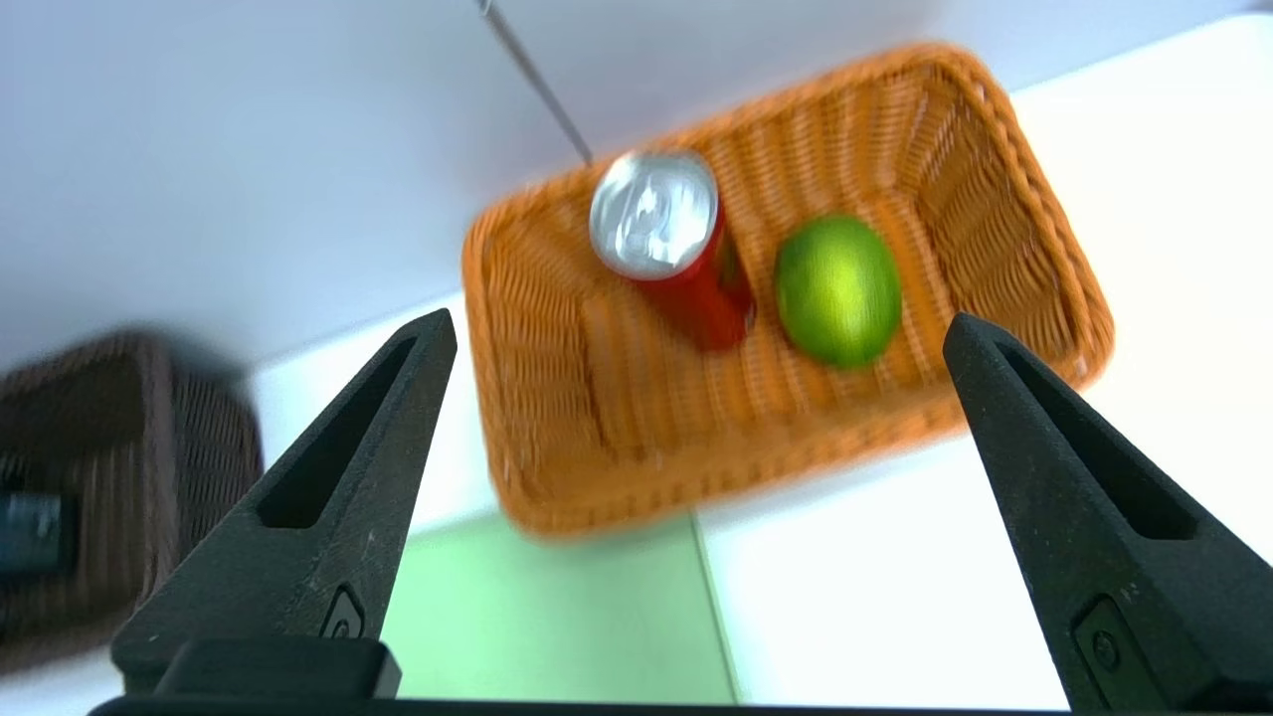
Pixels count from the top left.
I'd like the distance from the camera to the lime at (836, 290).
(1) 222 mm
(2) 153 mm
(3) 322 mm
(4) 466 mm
(3)
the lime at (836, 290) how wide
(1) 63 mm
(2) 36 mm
(1)
